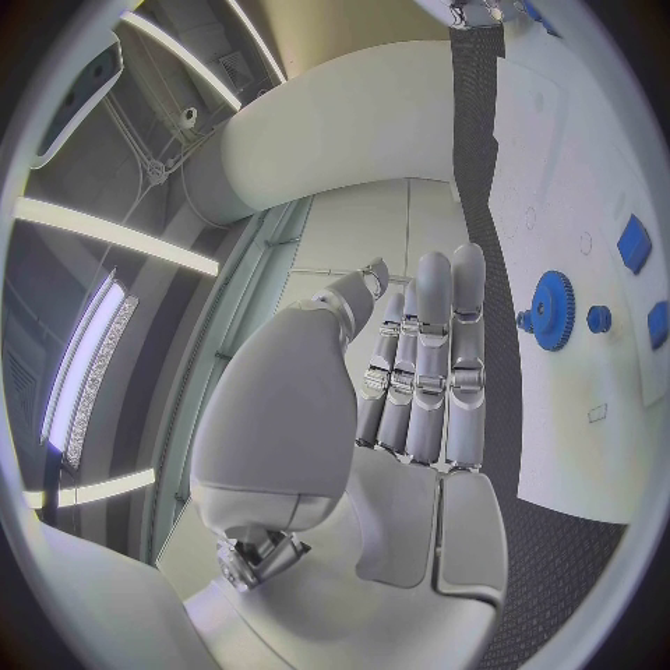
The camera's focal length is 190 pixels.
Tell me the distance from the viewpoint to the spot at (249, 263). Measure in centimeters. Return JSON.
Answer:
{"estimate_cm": 185.1}
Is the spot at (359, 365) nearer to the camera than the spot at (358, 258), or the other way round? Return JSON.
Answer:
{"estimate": "spot at (359, 365)"}
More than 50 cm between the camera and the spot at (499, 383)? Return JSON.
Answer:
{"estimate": false}
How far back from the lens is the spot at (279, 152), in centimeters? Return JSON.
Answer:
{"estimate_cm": 103.5}
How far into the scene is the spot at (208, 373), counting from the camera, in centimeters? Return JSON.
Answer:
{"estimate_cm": 167.1}
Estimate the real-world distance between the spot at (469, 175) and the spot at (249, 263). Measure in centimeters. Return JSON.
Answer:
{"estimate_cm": 201.3}
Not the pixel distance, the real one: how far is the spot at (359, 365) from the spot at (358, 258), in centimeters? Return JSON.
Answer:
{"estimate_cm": 59.3}
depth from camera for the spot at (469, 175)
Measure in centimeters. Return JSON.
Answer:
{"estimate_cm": 32.5}
